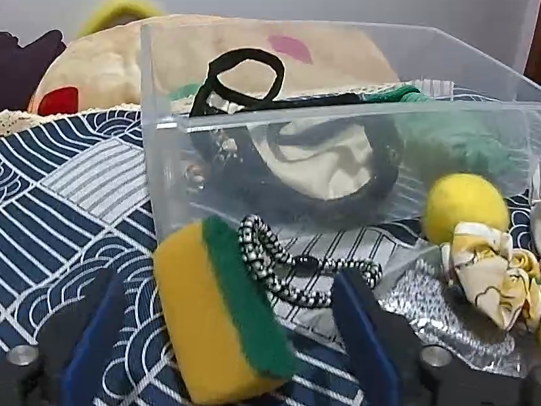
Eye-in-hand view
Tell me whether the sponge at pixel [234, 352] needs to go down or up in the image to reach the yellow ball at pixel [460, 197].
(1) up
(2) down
1
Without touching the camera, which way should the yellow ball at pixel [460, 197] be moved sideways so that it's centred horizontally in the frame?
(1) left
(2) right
1
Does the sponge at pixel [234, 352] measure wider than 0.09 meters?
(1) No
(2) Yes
1
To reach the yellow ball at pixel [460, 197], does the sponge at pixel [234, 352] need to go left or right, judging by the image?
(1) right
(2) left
1
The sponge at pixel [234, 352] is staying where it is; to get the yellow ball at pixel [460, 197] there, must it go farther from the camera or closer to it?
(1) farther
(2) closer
2
